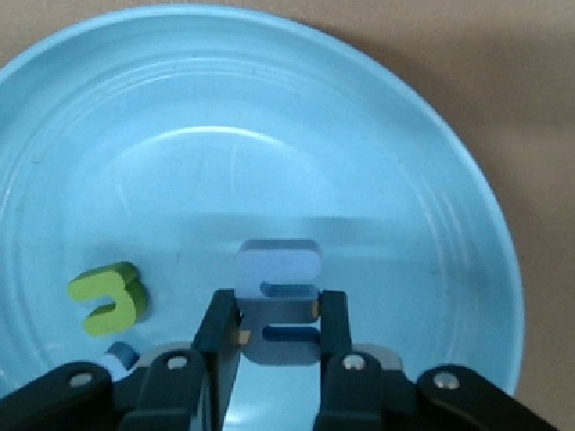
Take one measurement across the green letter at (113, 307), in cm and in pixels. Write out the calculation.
True size ≈ 2.4 cm
Edge pixels: (97, 269), (124, 330)
Apparent size = √((124 − 97)² + (330 − 269)²) = 67 px
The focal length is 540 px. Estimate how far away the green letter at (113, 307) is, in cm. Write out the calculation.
Distance = focal length × true size ÷ apparent size = 540 × 2.4 ÷ 67 = 19.3 cm
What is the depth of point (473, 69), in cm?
17.2
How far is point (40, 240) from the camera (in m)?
0.195
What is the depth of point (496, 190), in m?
0.178
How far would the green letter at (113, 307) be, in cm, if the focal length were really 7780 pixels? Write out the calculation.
Distance = focal length × true size ÷ apparent size = 7780 × 2.4 ÷ 67 = 278.7 cm
